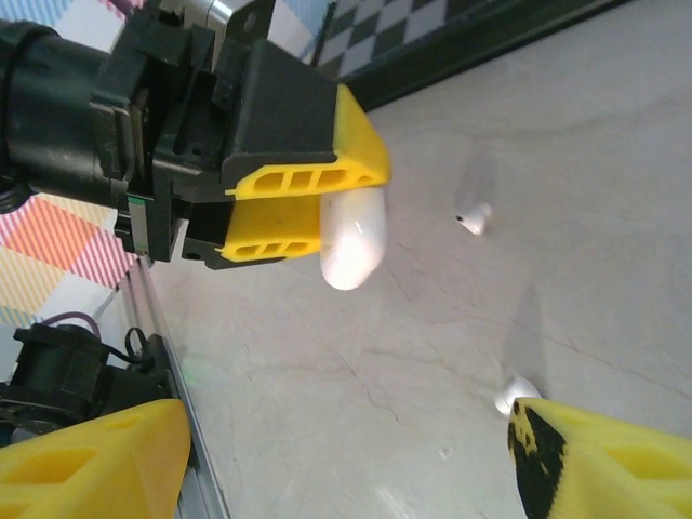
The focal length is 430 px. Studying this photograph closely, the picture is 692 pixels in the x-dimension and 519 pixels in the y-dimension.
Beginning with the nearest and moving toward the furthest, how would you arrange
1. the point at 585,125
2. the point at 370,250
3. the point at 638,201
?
the point at 370,250
the point at 638,201
the point at 585,125

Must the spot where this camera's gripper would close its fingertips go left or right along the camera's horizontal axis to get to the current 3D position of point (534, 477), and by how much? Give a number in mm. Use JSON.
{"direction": "right", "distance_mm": 36}

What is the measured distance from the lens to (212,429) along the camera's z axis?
0.384 metres

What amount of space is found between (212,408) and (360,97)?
34.0 centimetres

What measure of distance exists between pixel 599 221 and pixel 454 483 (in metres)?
0.171

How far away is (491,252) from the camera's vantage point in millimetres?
283

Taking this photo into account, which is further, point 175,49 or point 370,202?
point 370,202

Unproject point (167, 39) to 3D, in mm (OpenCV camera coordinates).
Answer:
(-53, -67, 128)

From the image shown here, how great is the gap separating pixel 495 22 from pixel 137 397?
0.464 metres

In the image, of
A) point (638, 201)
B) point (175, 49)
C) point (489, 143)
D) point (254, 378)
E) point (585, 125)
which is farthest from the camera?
point (254, 378)

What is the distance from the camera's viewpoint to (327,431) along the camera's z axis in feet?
0.993

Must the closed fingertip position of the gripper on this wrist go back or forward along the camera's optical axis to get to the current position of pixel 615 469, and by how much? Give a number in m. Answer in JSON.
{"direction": "back", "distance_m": 0.031}

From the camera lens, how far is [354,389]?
30.5cm

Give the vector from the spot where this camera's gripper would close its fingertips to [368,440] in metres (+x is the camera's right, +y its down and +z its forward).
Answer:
(0.016, 0.083, 0.186)

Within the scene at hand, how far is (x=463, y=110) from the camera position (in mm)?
360

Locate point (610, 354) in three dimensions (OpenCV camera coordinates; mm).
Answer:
(137, 47, 213)

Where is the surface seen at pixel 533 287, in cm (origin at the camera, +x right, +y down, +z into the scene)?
(11.6, 1.6, 25.4)

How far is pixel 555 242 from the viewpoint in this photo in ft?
0.845

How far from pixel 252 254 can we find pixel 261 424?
8.18 inches

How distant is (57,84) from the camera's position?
135mm

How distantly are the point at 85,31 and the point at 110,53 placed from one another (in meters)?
0.535

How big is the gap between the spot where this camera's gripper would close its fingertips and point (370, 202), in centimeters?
9.7

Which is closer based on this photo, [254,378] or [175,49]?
[175,49]

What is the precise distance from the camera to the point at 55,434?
0.242 ft

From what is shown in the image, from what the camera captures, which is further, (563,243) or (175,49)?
(563,243)

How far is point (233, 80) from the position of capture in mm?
144

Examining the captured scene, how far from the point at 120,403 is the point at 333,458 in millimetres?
232
